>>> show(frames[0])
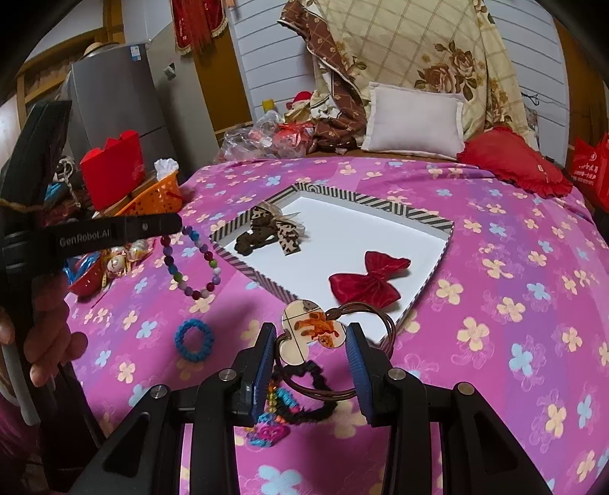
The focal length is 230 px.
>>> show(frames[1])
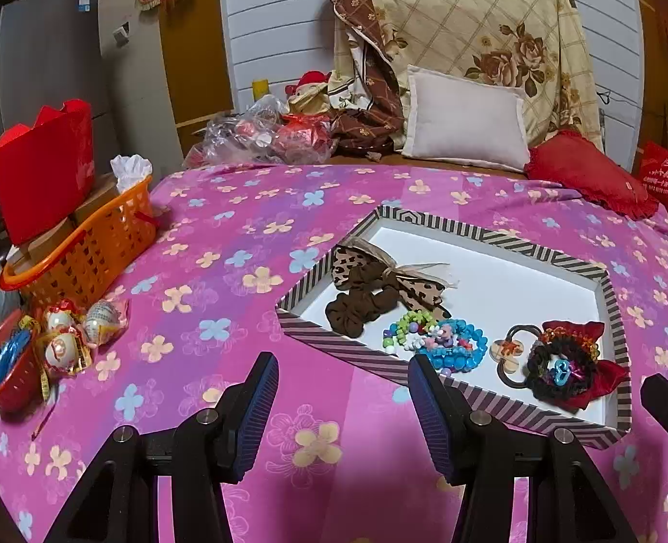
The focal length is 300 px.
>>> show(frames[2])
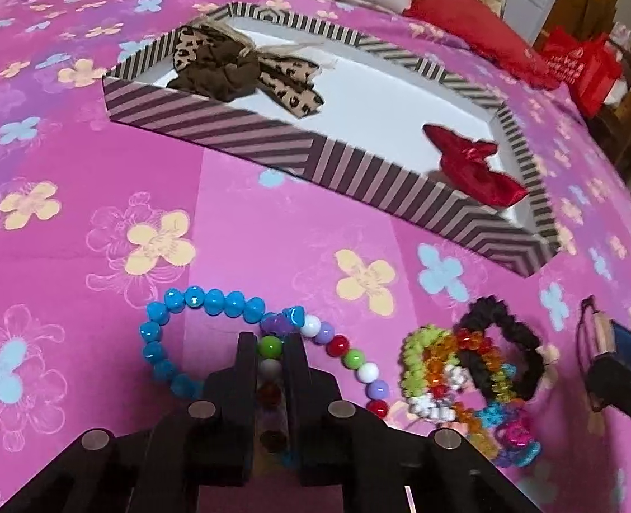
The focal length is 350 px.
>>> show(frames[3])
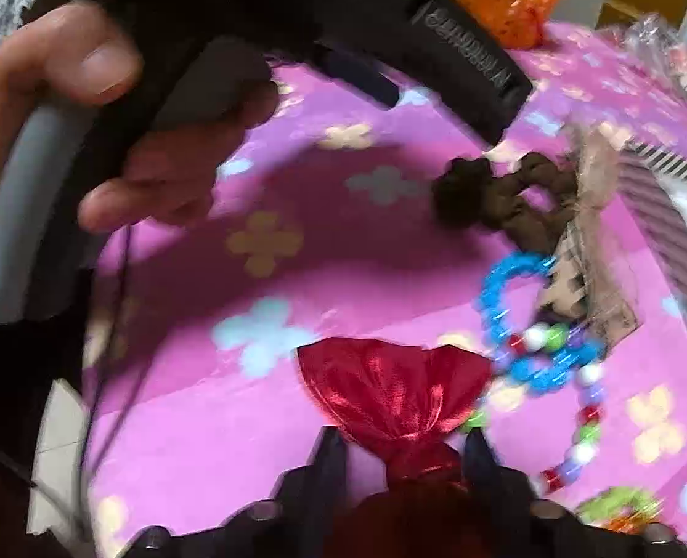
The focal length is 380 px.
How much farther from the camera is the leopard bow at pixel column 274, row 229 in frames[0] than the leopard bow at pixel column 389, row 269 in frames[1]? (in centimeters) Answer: 8.0 cm
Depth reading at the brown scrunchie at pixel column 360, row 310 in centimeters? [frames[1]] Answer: 27.4 cm
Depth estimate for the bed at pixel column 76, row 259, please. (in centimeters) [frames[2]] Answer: 14.0 cm
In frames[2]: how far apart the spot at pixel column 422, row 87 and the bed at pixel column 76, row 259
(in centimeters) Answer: 36.9 cm
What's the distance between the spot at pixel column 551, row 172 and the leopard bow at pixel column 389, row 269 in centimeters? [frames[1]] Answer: 66.8 cm
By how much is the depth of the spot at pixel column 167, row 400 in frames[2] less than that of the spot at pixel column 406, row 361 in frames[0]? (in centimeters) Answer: 8.1 cm
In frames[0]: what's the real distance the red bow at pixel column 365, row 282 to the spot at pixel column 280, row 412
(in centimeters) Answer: 16.3 cm
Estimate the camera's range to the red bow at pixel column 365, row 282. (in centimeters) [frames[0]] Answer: 25.8 cm
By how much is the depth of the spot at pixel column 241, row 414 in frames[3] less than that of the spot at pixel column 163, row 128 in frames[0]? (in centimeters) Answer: 94.3 cm
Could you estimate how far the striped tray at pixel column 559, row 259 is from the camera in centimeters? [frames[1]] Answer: 29.3 cm
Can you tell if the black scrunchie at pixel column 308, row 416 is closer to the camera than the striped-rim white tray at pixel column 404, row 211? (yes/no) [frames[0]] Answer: Yes
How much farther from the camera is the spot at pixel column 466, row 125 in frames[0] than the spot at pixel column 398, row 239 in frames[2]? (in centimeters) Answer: 45.4 cm
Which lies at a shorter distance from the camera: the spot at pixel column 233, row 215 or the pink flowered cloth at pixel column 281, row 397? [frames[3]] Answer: The pink flowered cloth at pixel column 281, row 397
